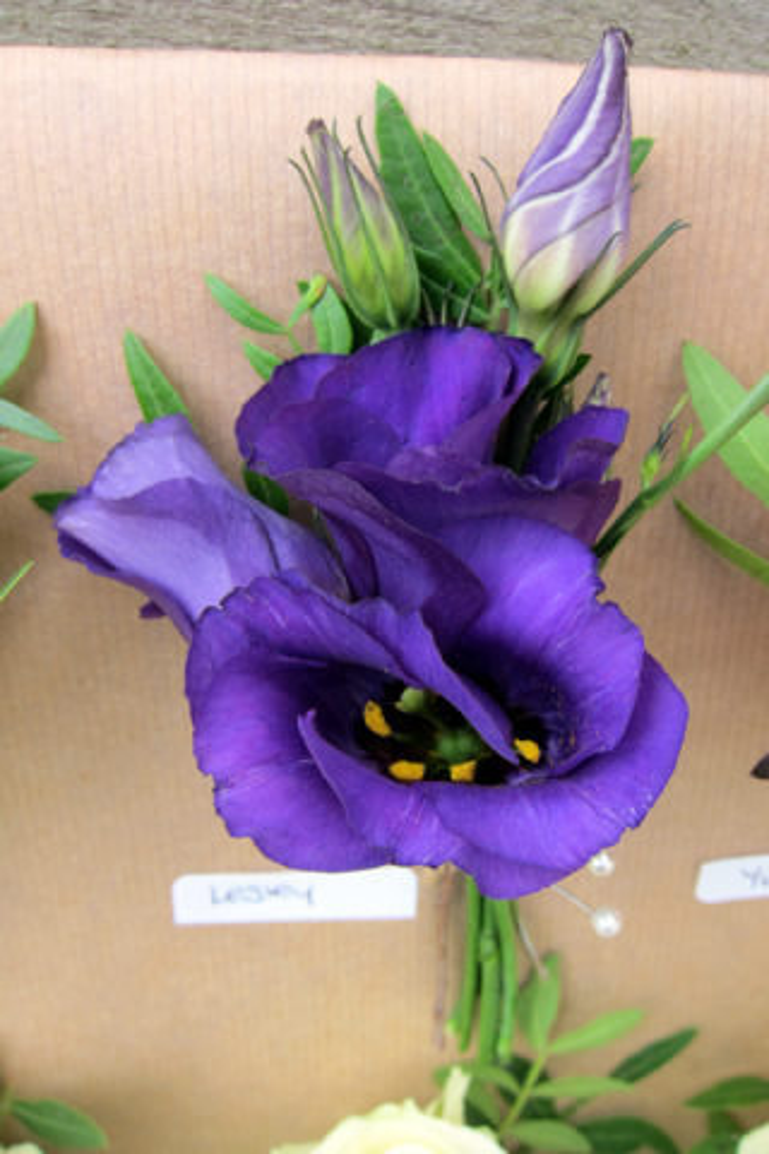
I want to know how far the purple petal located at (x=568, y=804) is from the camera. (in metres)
0.142 metres
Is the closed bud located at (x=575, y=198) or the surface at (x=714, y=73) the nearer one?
the closed bud located at (x=575, y=198)
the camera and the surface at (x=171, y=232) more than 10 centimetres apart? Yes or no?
yes
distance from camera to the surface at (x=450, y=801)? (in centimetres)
14.1 centimetres
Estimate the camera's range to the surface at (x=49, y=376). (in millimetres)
194 millimetres
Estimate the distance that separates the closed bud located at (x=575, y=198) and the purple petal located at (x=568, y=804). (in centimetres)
7.7 centimetres
